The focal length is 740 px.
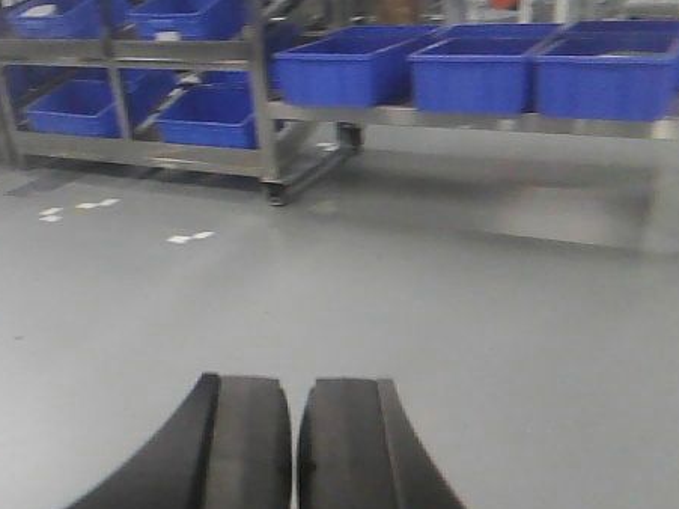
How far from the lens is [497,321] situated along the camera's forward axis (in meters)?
1.920

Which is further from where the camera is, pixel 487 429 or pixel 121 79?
pixel 121 79

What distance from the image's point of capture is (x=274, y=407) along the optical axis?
115 mm

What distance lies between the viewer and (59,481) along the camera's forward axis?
1.452 metres

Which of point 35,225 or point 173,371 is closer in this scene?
point 173,371

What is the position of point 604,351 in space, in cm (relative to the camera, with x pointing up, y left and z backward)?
(-22.4, -60.7, -177.5)

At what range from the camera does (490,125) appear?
2.218m

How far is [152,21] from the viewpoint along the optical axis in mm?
2605

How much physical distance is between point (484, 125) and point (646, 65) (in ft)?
1.463

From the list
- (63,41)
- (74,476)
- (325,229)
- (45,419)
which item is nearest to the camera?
(74,476)

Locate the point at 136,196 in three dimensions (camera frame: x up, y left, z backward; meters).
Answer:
(0.234, 0.813, -2.908)

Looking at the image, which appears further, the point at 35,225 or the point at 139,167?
the point at 139,167

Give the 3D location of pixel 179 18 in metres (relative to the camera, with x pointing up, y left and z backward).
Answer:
(0.827, 0.558, -2.557)

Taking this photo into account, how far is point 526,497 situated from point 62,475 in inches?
35.37

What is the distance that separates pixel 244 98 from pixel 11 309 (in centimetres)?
141.6

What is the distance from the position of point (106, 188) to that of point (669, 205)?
209.0 centimetres

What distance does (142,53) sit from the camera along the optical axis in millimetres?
2661

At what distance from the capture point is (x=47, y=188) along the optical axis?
3044 mm

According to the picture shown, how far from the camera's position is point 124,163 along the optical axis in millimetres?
3015

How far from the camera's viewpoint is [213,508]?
0.299ft

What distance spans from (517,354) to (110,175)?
2060 millimetres

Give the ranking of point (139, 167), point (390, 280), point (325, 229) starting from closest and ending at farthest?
1. point (390, 280)
2. point (325, 229)
3. point (139, 167)

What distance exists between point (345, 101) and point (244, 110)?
34.03 inches
